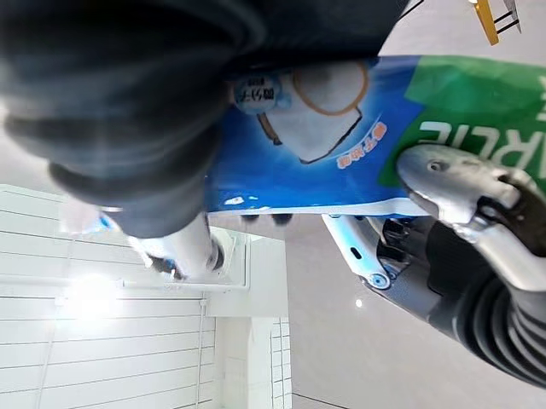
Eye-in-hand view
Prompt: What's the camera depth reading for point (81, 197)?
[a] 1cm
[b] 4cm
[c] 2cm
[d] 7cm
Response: [d]

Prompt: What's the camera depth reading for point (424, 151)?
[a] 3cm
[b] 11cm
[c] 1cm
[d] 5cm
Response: [b]

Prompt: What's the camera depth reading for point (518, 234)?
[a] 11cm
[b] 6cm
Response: [a]

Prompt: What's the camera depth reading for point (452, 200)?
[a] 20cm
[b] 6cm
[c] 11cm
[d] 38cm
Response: [c]

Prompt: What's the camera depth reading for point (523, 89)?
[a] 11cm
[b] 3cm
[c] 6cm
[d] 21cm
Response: [a]

